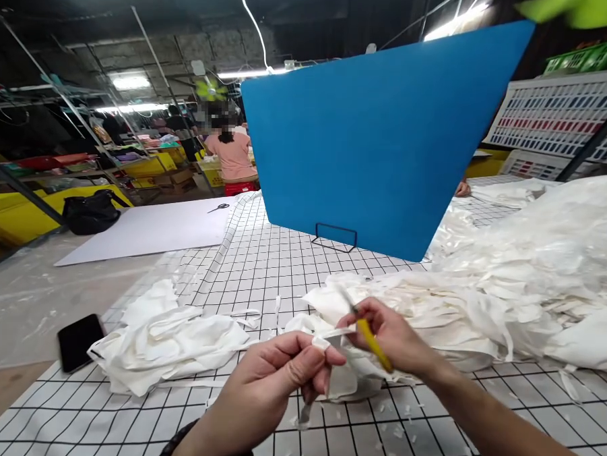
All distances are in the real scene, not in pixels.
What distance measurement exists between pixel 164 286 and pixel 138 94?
7.600 metres

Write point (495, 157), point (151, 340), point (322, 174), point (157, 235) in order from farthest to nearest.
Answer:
point (495, 157) > point (157, 235) > point (322, 174) > point (151, 340)

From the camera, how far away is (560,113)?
3.499 feet

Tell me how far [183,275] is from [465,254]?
2.642ft

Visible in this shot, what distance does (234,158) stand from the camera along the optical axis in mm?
2081

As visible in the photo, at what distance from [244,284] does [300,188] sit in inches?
16.78

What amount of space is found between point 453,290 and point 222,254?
0.667m

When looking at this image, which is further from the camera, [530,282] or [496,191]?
[496,191]

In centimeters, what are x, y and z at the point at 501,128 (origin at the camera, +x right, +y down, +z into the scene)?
(125.0, -83.1, 138.1)

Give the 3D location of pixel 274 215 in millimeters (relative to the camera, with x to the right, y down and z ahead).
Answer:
(-117, -67, 861)

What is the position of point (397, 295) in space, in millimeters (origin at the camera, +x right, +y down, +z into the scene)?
(198, 189, 444)

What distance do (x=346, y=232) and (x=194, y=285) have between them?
51.0cm

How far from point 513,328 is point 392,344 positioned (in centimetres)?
29.5

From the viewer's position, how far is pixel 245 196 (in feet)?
3.818

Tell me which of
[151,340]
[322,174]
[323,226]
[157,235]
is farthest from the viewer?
[157,235]

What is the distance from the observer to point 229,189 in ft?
7.591

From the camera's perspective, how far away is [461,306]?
16.35 inches

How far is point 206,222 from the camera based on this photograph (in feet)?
3.148

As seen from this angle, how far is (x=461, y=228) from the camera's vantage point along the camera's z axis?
68.7 centimetres

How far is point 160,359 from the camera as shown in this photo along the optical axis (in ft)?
1.291

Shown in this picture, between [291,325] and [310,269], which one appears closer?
[291,325]

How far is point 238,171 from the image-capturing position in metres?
2.153
